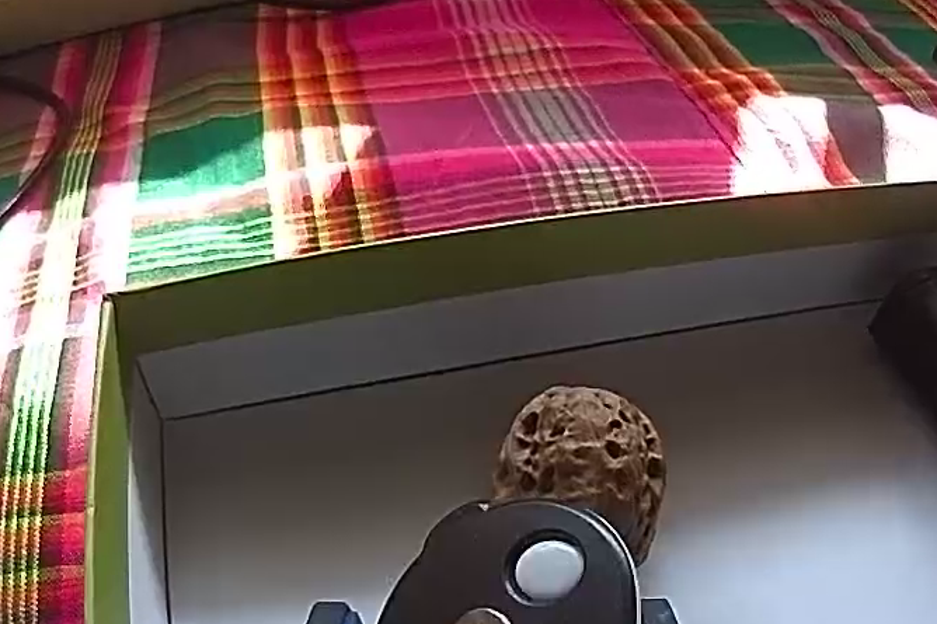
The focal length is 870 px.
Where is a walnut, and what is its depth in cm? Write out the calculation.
Pixel: (577, 443)
Opposite edges: (510, 427), (664, 493)
Span in the image = √((664 − 510)² + (493 − 427)²) = 168 px
Actual span ≈ 2.6 cm
Depth = focal length × actual span ÷ span in the image = 870 × 2.6 ÷ 168 = 13.5 cm
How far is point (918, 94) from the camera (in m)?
0.259
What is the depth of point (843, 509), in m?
0.153
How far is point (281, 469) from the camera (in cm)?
15.5
